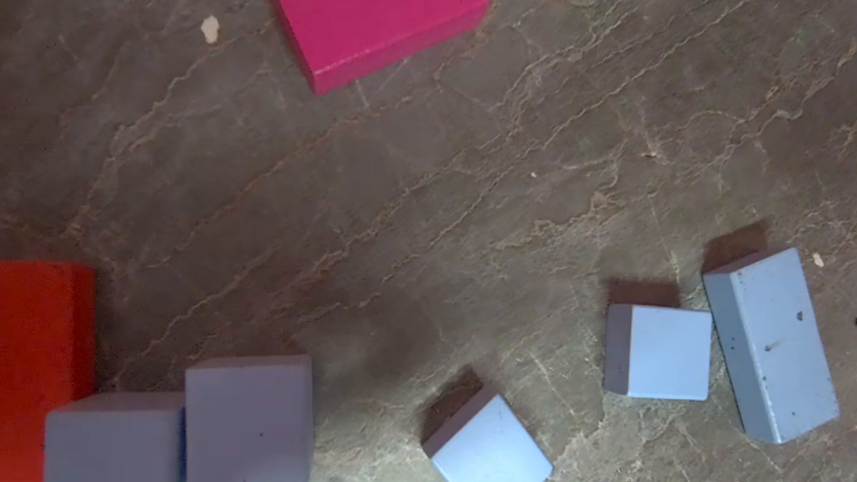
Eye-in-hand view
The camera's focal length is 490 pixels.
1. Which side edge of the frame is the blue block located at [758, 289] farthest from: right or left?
left
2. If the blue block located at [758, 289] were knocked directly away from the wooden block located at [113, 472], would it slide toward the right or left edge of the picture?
right
